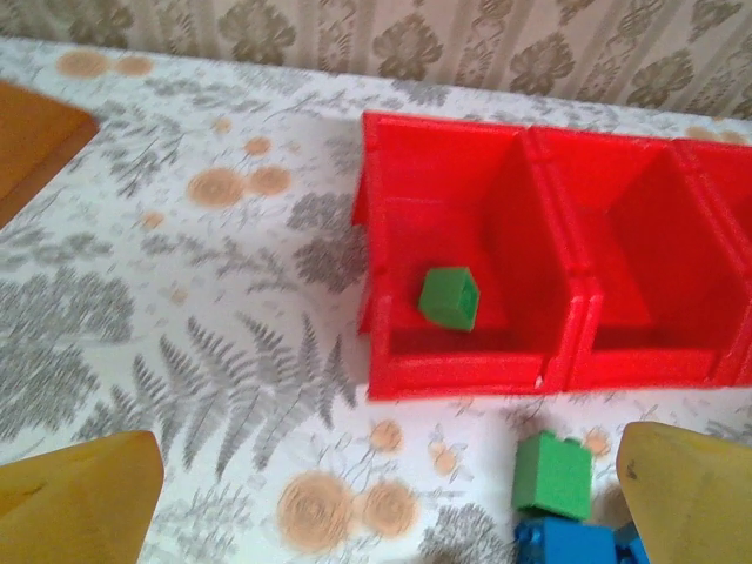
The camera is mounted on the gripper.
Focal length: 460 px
### Does the red tray near column 612, row 290 lie farther from the camera than the blue brick near column 549, row 539, or closer to it?
Farther

### To end up at the small green plastic brick near column 450, row 294, should the red tray near column 612, row 290 be nudged left or right?
Left

### Is the small green plastic brick near column 450, row 294 wider than what fits between fingers that open to 2.4 in? True or false?
False

### Is the red tray near column 612, row 290 to the left or right of the wooden board near column 42, row 132 in the image?
Right

